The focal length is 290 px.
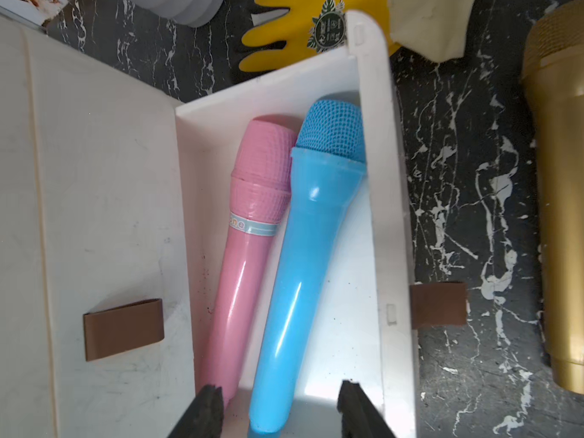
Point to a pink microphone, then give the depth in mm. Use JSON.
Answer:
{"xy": [251, 241], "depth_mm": 205}

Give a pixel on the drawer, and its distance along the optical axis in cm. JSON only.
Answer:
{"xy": [380, 241], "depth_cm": 13.7}

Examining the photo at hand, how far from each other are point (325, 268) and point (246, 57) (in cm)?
24.1

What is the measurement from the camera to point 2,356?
0.340 feet

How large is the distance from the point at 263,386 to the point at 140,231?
131 millimetres

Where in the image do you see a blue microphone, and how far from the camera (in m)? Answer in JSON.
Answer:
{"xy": [310, 259], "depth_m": 0.186}

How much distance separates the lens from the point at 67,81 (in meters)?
0.136

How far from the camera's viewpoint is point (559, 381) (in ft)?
0.665

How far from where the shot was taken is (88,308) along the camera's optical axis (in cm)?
13.1

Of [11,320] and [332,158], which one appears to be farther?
[332,158]

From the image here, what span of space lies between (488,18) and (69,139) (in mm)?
308

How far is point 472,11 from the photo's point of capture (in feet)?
0.823

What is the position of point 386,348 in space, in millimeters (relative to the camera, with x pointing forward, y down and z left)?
(133, 57, -44)

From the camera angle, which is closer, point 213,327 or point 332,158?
point 332,158

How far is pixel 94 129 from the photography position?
0.144 m

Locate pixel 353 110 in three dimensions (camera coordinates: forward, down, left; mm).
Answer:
(171, -58, -35)

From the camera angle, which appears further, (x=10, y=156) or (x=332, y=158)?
(x=332, y=158)

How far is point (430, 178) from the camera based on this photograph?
261mm

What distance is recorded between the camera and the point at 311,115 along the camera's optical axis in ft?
0.589
